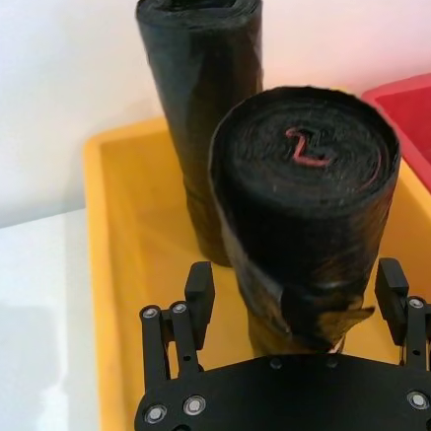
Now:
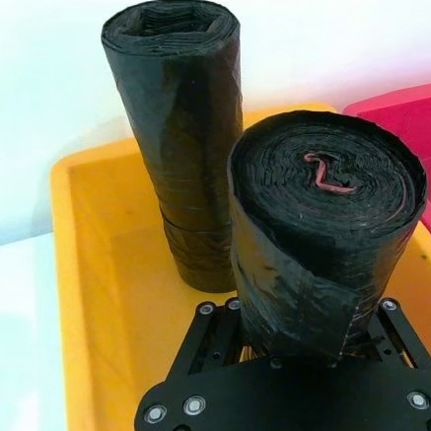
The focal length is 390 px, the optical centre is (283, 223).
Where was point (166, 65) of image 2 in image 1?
[193, 38]
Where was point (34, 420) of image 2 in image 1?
[65, 376]
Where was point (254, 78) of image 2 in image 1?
[276, 62]
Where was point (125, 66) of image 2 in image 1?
[156, 39]
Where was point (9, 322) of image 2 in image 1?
[43, 287]
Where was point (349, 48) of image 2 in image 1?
[369, 34]
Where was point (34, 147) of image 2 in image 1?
[68, 125]
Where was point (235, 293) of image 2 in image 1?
hidden
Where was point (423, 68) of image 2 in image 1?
out of view
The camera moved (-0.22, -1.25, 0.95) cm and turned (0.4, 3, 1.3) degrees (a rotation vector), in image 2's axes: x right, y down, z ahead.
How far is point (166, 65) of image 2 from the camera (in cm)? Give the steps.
Same point in image 1: (193, 38)
Lens distortion: small
With the camera's turn undone = (193, 38) rotated by (-0.4, -3, -1.3) degrees = (167, 41)
Disparity in y = 41 - 65 = -24 px
Pixels from centre = 41 - 223 = -182 px
Depth = (focal length * move down - pixels from centre * move ahead) / disparity = (390 * (-1.25) - (-182) * 0.95) / (-24) = (-487.5 - (-172.9)) / (-24) = -314.6 / (-24) = 13.1 cm
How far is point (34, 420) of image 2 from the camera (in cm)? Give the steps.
Same point in image 1: (65, 376)
Lens distortion: small
With the camera's turn undone = (65, 376) rotated by (-0.4, -3, -1.3) degrees = (40, 389)
Disparity in y = 389 - 420 = -31 px
Pixels from centre = 389 - 223 = 166 px
Depth = (focal length * move down - pixels from centre * move ahead) / disparity = (390 * (-1.25) - 166 * 0.95) / (-31) = (-487.5 - 157.7) / (-31) = -645.2 / (-31) = 20.8 cm
